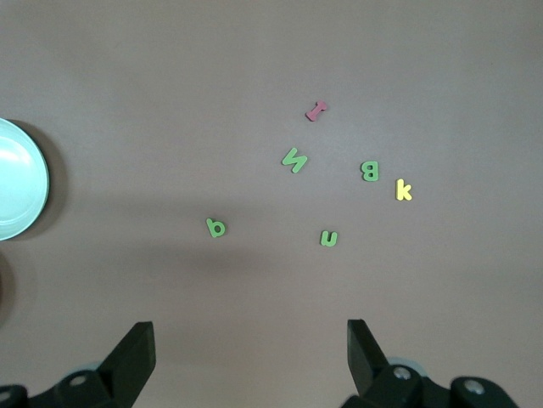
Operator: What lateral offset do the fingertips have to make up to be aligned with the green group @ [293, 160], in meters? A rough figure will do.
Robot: right by 0.05 metres
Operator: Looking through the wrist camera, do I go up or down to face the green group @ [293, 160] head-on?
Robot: up
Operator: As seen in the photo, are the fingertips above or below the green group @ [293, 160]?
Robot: below
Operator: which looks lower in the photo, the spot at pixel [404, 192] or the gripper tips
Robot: the gripper tips
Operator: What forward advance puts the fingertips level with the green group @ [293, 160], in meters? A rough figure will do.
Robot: about 0.37 metres
